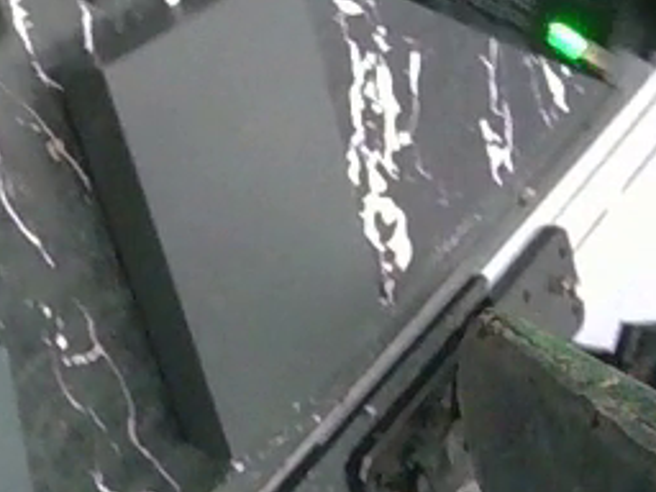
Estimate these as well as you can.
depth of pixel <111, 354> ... 39 cm.
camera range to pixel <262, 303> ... 41 cm.
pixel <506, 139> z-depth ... 59 cm.
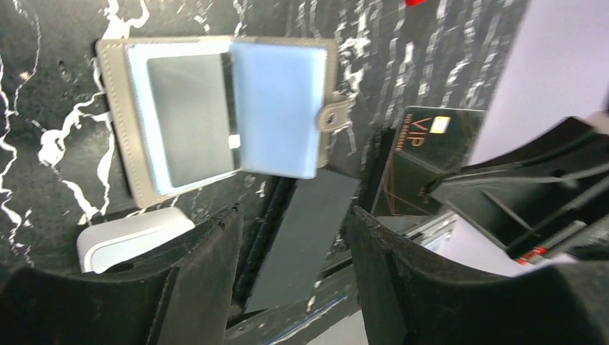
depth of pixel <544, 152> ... 22 cm.
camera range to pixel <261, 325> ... 38 cm.
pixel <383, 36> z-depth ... 33 cm.
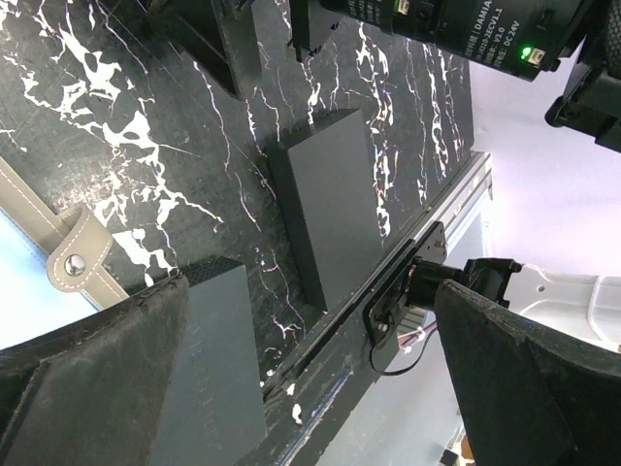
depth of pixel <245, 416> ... 33 cm.
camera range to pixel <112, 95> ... 24 cm.
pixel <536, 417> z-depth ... 8 cm.
